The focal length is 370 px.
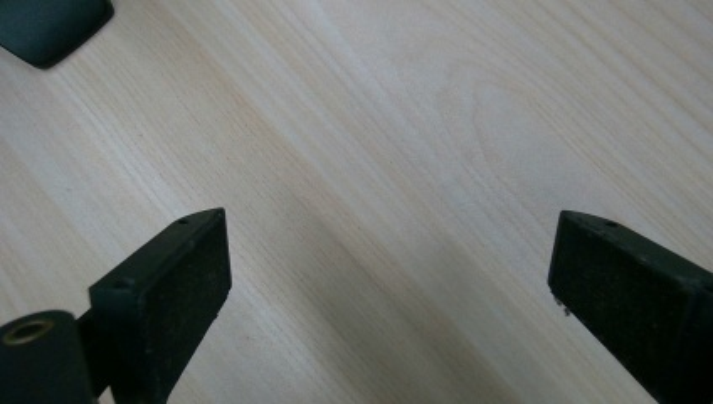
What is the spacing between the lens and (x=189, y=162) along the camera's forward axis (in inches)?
5.45

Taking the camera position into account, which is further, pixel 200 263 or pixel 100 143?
pixel 100 143

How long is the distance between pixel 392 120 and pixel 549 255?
7.6cm

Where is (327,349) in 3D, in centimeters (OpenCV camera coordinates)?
(-1.0, 5.2, 12.9)

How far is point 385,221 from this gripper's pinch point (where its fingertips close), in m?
0.022

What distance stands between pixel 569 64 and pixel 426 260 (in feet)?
0.308

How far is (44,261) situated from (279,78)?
112 millimetres

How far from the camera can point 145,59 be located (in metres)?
0.144

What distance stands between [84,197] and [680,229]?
22.1 centimetres

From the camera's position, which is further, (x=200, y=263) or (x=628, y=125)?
(x=628, y=125)

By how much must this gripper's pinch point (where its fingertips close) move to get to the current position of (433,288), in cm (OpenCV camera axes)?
(1.9, 2.5, 1.9)

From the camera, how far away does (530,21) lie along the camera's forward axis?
0.143 meters

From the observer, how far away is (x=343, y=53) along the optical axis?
0.143 m

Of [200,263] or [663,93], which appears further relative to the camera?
[663,93]

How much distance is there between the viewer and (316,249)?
134 millimetres

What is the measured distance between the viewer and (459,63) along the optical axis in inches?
5.57

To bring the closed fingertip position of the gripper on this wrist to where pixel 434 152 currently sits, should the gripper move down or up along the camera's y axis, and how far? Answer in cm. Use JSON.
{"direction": "up", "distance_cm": 2.5}

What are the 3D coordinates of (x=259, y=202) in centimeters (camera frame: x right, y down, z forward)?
(-3.6, 0.0, 13.6)

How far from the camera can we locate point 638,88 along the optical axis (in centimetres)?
13.9

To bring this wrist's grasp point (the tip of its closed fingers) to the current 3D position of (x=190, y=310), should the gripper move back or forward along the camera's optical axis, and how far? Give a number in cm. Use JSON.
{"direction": "back", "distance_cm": 3.8}

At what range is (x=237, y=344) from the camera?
13.0 centimetres

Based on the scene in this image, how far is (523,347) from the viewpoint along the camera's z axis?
0.128 m

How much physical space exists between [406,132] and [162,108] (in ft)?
0.311

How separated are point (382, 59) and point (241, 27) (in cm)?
5.8

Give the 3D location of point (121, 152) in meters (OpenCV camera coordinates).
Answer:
(-0.090, -0.019, 0.140)
